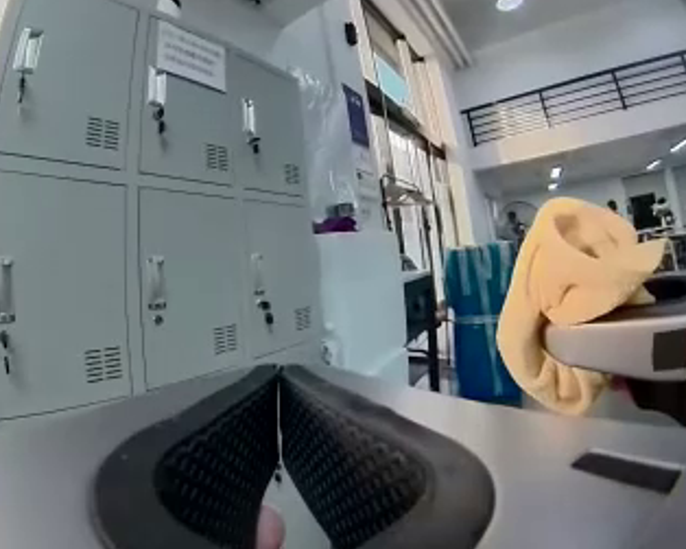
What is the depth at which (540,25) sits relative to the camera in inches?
214.79

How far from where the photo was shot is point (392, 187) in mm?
2946

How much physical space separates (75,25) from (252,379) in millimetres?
791

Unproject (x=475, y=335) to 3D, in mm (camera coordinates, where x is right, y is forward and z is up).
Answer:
(766, 1947, -364)

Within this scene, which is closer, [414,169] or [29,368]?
[29,368]

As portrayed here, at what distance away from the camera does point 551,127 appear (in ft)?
19.218

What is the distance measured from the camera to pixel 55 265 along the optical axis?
434 mm

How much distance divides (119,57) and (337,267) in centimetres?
84.7

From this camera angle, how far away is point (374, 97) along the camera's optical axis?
134.80 inches

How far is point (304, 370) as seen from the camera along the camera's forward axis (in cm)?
11.0

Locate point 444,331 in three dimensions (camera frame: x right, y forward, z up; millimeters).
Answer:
(829, 2764, -471)

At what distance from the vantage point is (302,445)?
10.1 cm

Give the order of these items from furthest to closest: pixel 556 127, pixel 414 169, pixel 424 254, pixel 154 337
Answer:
pixel 556 127
pixel 414 169
pixel 424 254
pixel 154 337

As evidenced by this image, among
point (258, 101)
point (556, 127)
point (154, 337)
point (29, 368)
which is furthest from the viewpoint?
point (556, 127)

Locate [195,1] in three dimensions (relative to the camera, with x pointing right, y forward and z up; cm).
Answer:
(-66.2, 112.5, 129.9)

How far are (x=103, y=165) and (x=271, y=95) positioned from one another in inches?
24.10

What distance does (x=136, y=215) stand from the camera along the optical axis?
565mm

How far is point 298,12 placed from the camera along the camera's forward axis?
158.3 centimetres

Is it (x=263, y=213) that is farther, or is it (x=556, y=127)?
(x=556, y=127)

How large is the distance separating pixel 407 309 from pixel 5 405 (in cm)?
188.0

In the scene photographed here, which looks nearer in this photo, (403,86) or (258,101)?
(258,101)

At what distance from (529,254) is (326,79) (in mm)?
2368

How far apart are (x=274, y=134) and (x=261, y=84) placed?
170mm
